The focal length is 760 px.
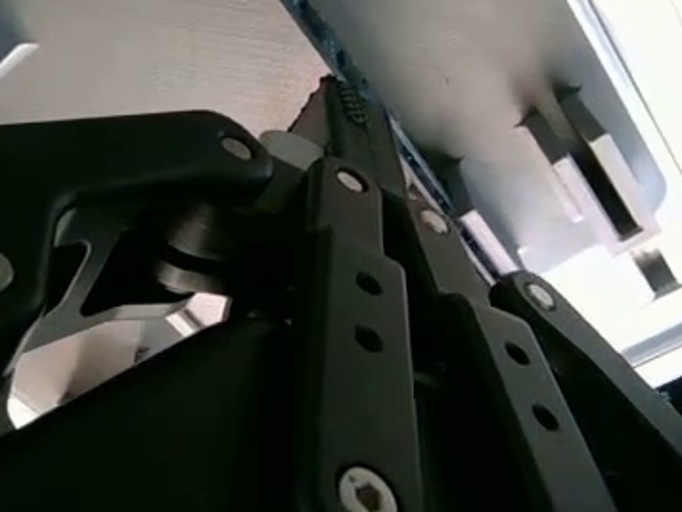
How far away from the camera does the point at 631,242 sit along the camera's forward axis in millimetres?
197

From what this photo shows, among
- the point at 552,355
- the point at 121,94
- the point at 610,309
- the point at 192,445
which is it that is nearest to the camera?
the point at 192,445

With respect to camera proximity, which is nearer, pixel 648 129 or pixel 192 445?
pixel 192 445

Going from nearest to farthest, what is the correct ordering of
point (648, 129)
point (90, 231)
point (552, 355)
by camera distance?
point (90, 231) < point (552, 355) < point (648, 129)

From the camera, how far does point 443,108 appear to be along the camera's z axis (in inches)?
7.85

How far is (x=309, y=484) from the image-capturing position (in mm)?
67

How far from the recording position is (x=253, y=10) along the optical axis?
181 mm

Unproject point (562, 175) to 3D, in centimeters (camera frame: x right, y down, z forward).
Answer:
(5.3, -2.0, 18.6)

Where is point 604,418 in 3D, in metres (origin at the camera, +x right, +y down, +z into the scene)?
(0.037, 0.022, 0.111)

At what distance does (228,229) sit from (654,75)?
0.142 metres

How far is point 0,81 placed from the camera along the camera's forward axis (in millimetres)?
188

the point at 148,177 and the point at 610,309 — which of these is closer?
the point at 148,177

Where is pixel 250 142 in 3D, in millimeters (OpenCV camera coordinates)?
(-15, -18, 119)

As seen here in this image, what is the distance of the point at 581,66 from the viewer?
0.195m

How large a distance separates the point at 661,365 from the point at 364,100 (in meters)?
0.157

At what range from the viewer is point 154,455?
0.070m

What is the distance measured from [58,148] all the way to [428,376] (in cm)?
5.6

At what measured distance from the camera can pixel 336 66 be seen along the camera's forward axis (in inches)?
6.69

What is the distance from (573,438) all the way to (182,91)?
0.451ft

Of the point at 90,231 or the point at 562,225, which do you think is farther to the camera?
the point at 562,225

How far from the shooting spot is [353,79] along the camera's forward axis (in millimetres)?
177

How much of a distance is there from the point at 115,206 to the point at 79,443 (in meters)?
0.039

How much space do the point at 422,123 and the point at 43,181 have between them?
5.08 inches
